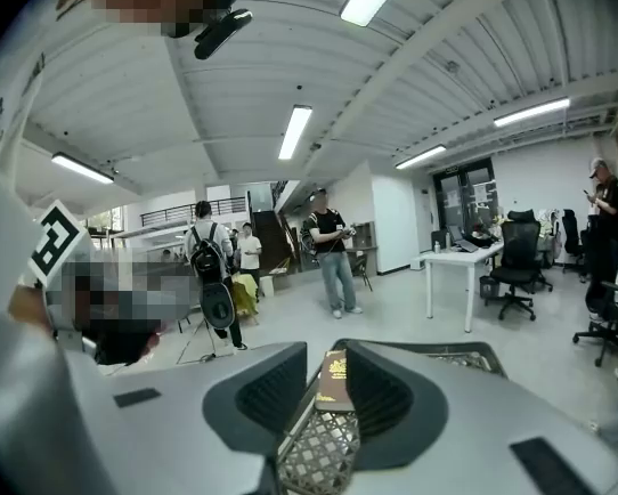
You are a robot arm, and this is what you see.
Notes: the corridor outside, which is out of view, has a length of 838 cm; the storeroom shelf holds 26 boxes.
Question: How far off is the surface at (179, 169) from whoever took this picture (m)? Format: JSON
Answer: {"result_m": 2.72}

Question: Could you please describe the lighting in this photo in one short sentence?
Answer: The room is brightly lit, with glowing ceiling lights overhead.

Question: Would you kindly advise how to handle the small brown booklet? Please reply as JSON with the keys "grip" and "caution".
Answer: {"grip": "gentle", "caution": "avoid bending or creasing the cover"}

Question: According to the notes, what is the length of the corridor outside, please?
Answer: 838 cm

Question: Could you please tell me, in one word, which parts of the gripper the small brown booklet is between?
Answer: Jaws

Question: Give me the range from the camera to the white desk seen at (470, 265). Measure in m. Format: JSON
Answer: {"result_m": 1.14}

